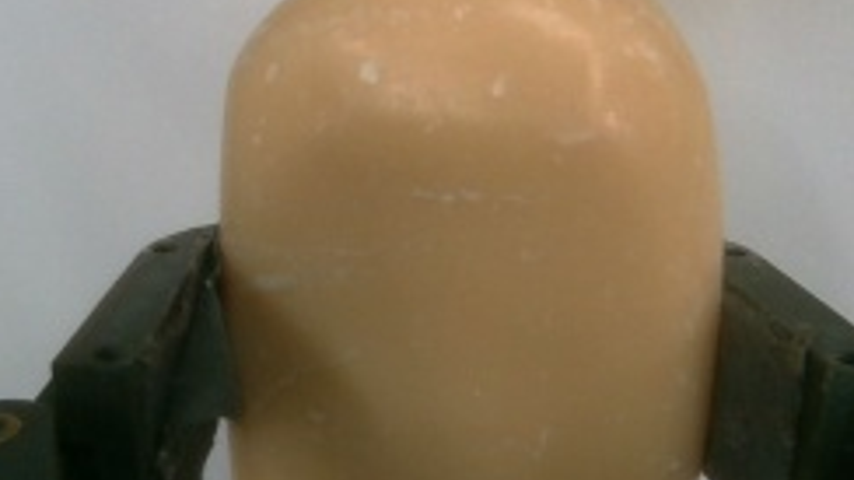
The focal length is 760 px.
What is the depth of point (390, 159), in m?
0.073
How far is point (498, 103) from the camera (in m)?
0.072
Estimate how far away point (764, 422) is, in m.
0.076
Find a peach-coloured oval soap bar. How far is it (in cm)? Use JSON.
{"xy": [474, 236], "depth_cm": 7.4}
